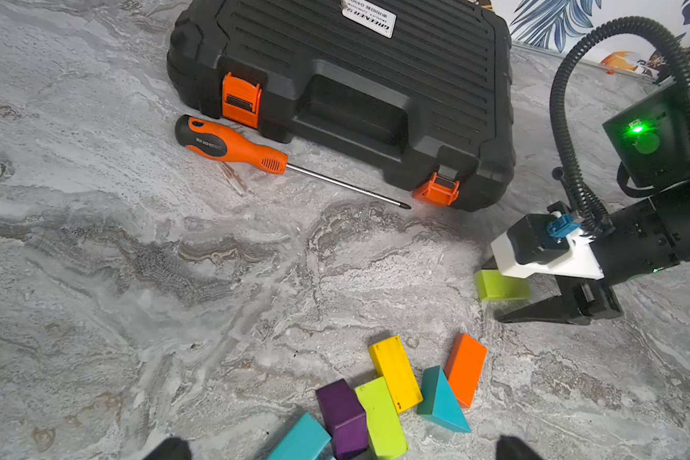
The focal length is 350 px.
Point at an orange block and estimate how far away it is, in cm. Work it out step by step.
Position in the image: (468, 356)
Edge pixels: (455, 396), (473, 338)
Span in pixels = sqrt((473 - 455)^2 + (396 - 338)^2) = 61 px
Physical span: about 5.7 cm
Depth = focal length * physical span / span in pixels = 350 * 5.7 / 61 = 32.7 cm
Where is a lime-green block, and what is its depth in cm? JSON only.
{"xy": [496, 286], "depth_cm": 38.7}
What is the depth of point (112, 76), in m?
0.37
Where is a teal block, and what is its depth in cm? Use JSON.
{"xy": [298, 449], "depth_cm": 27.7}
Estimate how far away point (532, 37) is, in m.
0.65
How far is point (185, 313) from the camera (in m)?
0.30
